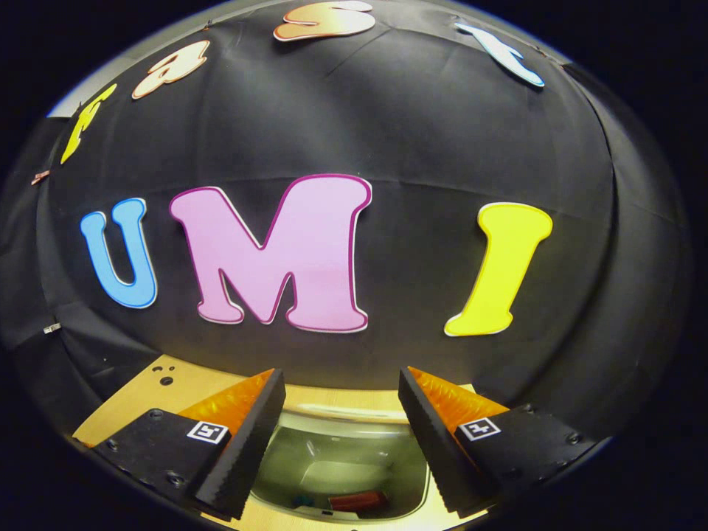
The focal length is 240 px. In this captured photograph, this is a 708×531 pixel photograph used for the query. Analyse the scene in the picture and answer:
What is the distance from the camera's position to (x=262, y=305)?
39.4cm

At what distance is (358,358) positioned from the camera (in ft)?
1.489

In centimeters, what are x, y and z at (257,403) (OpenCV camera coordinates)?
(-4.6, 7.6, 9.0)

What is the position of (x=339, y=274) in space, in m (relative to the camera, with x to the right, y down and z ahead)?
(-0.022, 0.016, 0.362)

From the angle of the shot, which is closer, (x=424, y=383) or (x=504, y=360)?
(x=424, y=383)

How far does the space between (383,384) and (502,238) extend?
44.8 centimetres

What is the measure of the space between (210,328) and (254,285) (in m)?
0.203

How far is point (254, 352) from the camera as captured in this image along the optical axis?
476 mm

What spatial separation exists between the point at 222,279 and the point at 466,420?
415 mm

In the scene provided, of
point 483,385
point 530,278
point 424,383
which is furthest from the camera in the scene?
point 483,385

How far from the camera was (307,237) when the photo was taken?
337 millimetres

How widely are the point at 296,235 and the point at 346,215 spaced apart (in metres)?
0.080

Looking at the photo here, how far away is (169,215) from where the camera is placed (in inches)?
12.58

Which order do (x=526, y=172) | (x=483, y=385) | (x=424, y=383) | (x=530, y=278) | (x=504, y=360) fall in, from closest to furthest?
(x=424, y=383)
(x=526, y=172)
(x=530, y=278)
(x=504, y=360)
(x=483, y=385)

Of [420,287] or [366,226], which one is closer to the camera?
[366,226]

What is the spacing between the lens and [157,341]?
1.674ft

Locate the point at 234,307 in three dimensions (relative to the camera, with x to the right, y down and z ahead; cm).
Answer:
(-22.3, 8.8, 40.0)

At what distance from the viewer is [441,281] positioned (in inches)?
14.32

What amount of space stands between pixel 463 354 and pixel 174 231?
64.2 cm

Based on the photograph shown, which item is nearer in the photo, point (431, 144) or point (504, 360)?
point (431, 144)

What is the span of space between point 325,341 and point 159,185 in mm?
465

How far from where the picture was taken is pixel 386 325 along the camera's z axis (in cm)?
40.7

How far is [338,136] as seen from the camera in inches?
11.02
